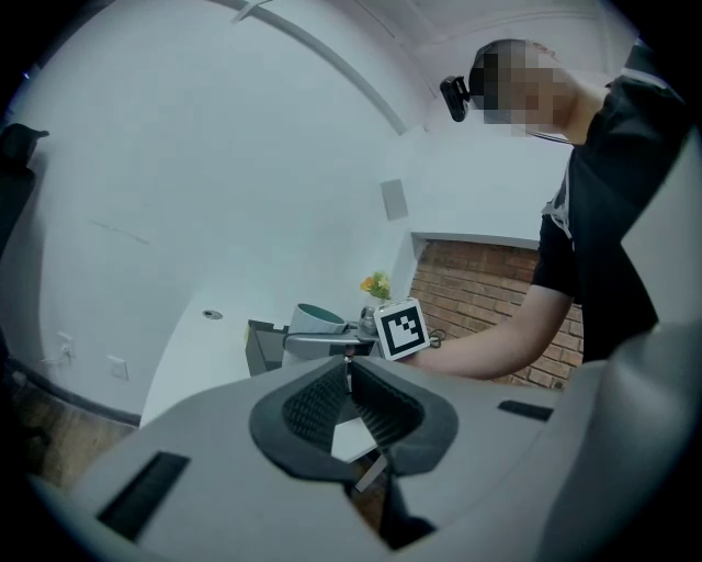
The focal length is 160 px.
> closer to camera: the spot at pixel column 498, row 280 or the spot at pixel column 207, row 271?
spot at pixel column 207, row 271
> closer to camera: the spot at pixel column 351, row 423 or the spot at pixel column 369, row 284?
spot at pixel column 351, row 423
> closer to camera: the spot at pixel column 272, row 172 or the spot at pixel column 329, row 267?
spot at pixel column 272, row 172
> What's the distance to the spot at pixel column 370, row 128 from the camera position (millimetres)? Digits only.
734
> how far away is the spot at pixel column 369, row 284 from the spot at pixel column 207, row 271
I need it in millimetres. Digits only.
626
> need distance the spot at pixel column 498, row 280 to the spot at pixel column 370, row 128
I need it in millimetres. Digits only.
1033
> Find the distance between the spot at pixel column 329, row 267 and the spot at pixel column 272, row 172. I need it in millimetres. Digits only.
472
